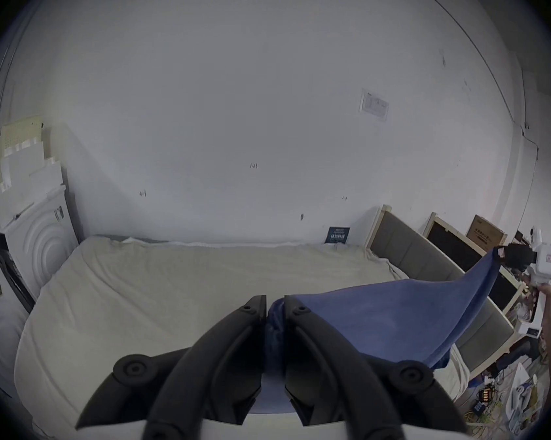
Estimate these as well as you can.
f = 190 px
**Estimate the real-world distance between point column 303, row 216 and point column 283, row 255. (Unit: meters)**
0.294

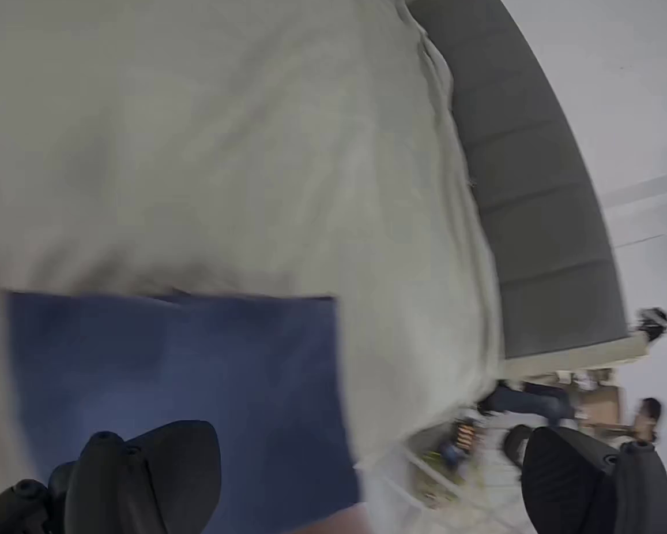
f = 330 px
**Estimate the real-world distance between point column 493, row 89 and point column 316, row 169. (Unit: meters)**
0.573

